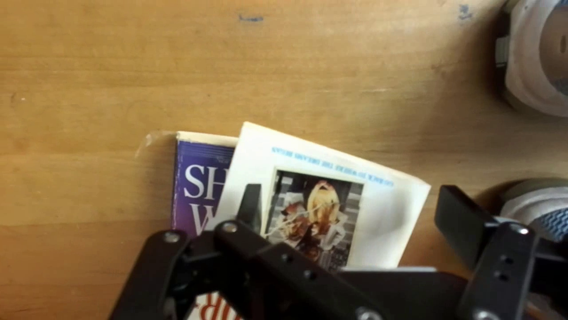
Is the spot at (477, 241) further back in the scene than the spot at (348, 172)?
no
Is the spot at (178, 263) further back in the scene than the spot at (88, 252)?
no
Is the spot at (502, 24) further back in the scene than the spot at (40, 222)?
no
